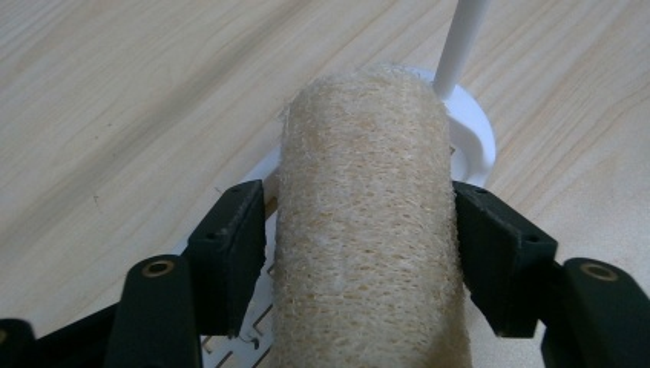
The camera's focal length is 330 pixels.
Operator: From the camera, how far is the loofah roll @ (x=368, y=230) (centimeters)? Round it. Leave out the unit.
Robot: 6
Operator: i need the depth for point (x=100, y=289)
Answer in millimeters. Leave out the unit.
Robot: 124
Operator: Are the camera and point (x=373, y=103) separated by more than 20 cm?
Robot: no
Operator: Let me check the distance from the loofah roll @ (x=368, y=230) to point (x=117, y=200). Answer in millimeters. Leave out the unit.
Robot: 119
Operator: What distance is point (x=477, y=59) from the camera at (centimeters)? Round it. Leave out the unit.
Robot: 14
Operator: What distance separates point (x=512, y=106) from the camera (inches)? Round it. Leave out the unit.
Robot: 5
